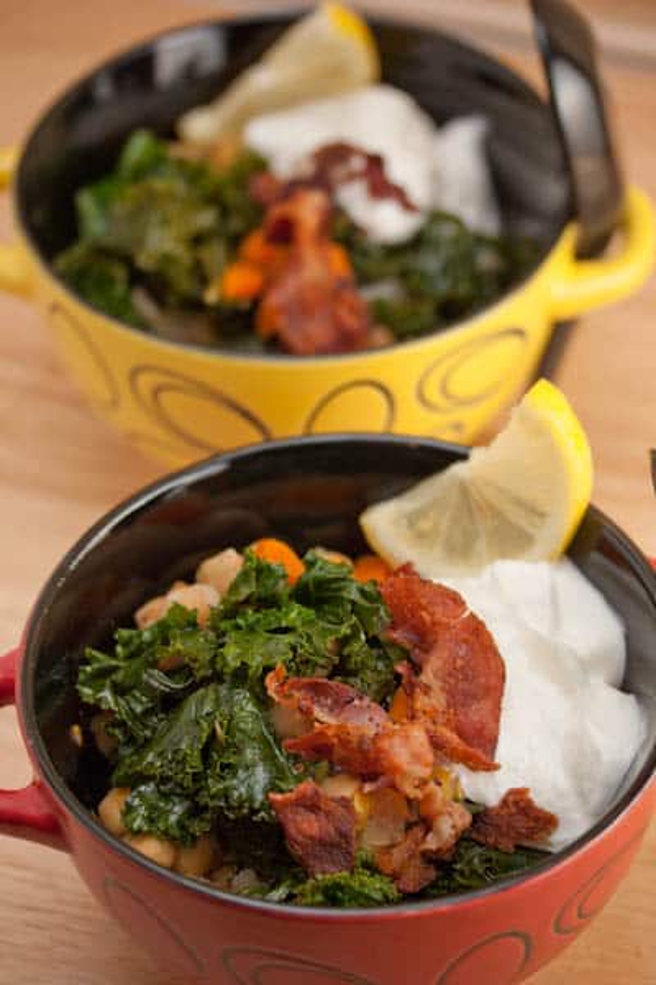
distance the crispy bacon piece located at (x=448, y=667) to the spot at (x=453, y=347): 0.123 metres.
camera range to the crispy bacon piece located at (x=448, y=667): 0.422 metres.
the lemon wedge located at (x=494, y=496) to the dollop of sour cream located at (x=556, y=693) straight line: 0.048 metres.
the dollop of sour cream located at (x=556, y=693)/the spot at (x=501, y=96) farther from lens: The spot at (x=501, y=96).
